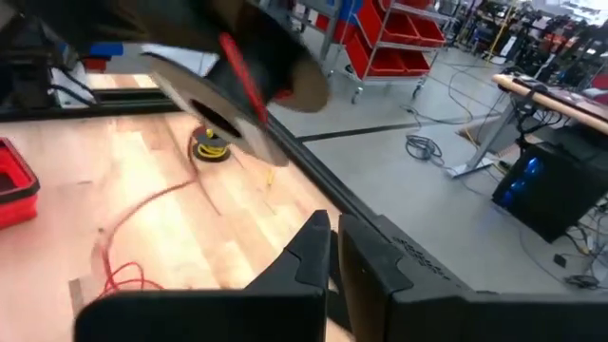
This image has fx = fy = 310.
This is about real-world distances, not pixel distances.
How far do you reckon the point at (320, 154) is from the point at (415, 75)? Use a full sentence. The point at (415, 75) lies at a distance from the point at (320, 154) of about 191.0 cm.
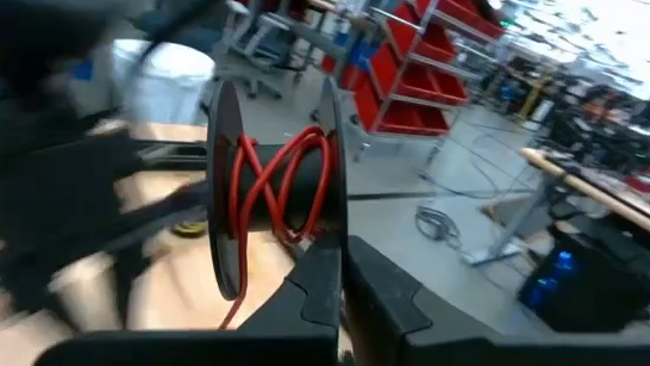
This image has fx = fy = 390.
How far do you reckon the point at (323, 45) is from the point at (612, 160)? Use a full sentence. The point at (612, 160) lies at a distance from the point at (323, 45) of about 236.1 cm.
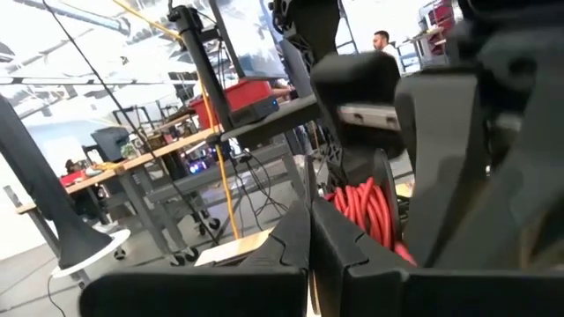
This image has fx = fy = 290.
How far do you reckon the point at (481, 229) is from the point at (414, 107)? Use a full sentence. The point at (414, 107) lies at a distance from the point at (481, 229) of about 4.8 cm.
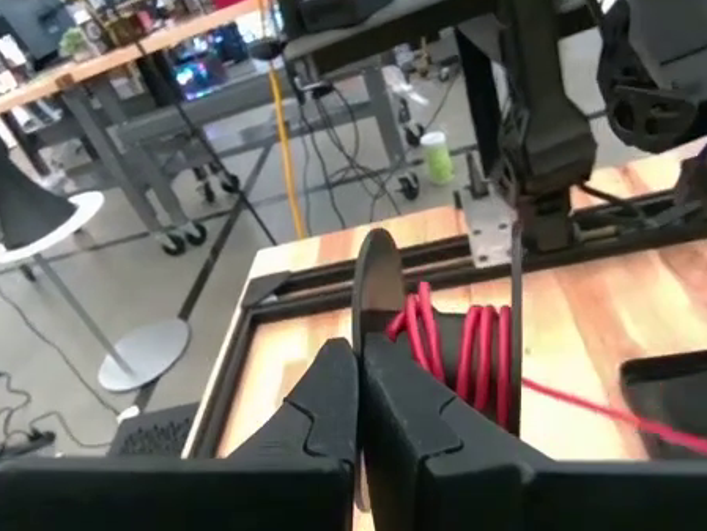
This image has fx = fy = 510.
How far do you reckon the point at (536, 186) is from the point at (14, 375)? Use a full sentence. The point at (14, 375) lies at a distance from the point at (536, 186) of about 238.9 cm.
